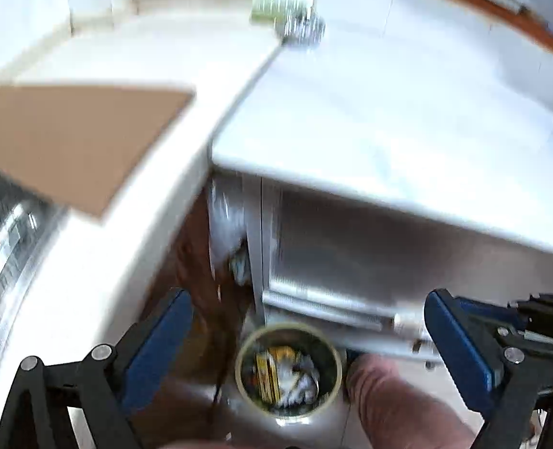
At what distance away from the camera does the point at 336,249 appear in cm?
36.6

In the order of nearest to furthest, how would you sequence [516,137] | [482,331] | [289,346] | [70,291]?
[482,331] → [70,291] → [516,137] → [289,346]

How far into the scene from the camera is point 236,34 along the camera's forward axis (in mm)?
382

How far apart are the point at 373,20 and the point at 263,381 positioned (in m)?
0.881

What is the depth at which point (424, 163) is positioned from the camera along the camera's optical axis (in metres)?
0.247

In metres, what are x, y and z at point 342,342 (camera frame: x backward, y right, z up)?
(-0.760, 0.176, -0.328)

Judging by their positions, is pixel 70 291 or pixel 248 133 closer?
pixel 70 291

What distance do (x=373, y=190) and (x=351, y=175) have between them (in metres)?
0.023

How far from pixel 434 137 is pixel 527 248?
152 millimetres

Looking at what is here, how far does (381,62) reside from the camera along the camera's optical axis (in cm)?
35.7

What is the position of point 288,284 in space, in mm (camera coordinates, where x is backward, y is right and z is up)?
(-491, 20, -100)

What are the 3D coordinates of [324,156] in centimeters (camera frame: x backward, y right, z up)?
(-24.3, 4.0, 5.7)

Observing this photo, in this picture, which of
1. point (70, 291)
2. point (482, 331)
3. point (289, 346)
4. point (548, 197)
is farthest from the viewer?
point (289, 346)

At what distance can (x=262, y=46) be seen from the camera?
356mm

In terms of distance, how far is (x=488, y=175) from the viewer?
246 millimetres

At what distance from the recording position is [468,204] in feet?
0.737

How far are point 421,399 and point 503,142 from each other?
1.624 feet

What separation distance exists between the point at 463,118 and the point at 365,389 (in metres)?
0.658

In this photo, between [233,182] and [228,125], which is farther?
[233,182]

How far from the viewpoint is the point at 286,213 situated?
334 millimetres

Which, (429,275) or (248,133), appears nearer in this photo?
(248,133)

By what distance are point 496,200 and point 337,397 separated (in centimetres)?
76.4

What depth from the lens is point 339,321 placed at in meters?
0.508
